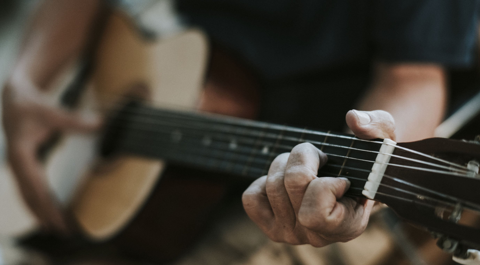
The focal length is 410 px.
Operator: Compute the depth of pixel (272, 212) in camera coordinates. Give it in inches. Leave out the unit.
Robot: 14.3
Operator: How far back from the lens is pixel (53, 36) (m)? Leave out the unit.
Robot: 0.826
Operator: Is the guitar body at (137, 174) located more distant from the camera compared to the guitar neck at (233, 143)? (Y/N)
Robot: Y
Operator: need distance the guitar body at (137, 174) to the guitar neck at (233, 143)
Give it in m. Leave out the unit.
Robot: 0.204
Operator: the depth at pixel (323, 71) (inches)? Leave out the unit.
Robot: 26.1
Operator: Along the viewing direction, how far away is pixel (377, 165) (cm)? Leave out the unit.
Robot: 32.8
